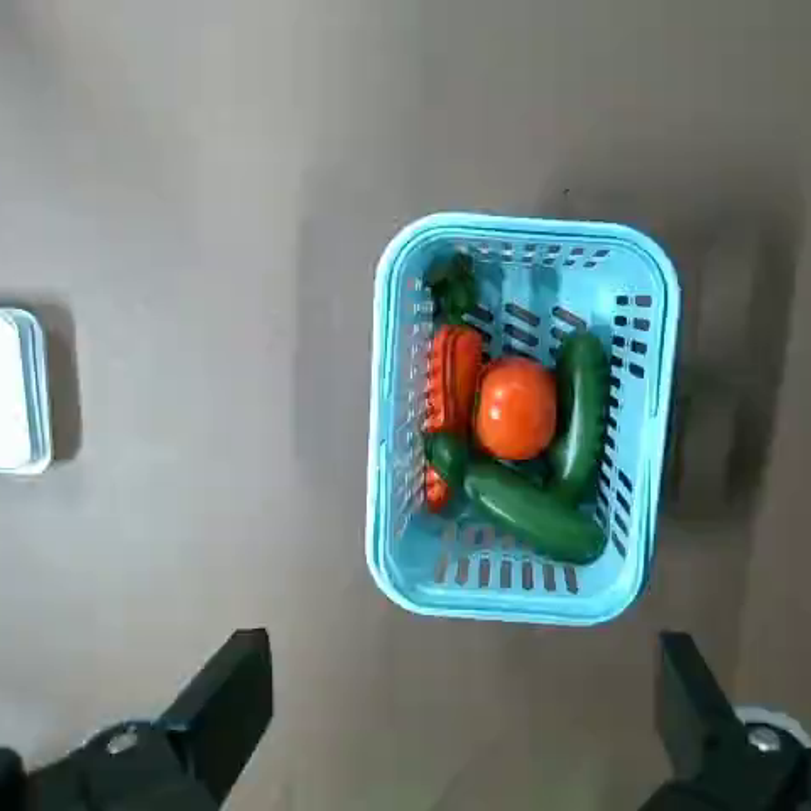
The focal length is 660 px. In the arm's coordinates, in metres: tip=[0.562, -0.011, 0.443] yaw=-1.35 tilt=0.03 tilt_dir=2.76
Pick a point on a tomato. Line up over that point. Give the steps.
Tomato: at (517, 411)
Going straight down, the gripper lands at: (503, 412)
Offset right in the image ≈ 0.011 m
Offset up in the image ≈ 0.001 m
Image right, in the arm's axes = (cos(yaw), sin(yaw)) = (cos(-1.35), sin(-1.35)) = (0.219, -0.976)
Image up, in the arm's axes = (-sin(yaw), cos(yaw)) = (0.976, 0.219)
Move = offset right × image right + offset up × image up = 0.011 × (0.219, -0.976) + 0.001 × (0.976, 0.219) = (0.003, -0.011) m
Target = tip + move = (0.562, -0.011) + (0.003, -0.011) = (0.565, -0.022) m
Length of the move = √(0.003² + (-0.011)²) = 0.011 m
Lined up already (within 0.02 m)? 0.011 < 0.02, so yes
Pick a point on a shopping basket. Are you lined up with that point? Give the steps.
Shopping basket: at (646, 424)
Going straight down, the gripper lands at: (503, 412)
Offset right in the image ≈ 0.099 m
Offset up in the image ≈ 0.001 m
Image right, in the arm's axes = (cos(yaw), sin(yaw)) = (cos(-1.35), sin(-1.35)) = (0.219, -0.976)
Image up, in the arm's axes = (-sin(yaw), cos(yaw)) = (0.976, 0.219)
Move = offset right × image right + offset up × image up = 0.099 × (0.219, -0.976) + 0.001 × (0.976, 0.219) = (0.023, -0.096) m
Target = tip + move = (0.562, -0.011) + (0.023, -0.096) = (0.585, -0.107) m
Length of the move = √(0.023² + (-0.096)²) = 0.099 m
Lined up (within 0.02 m)? 0.099 ≥ 0.02, so no
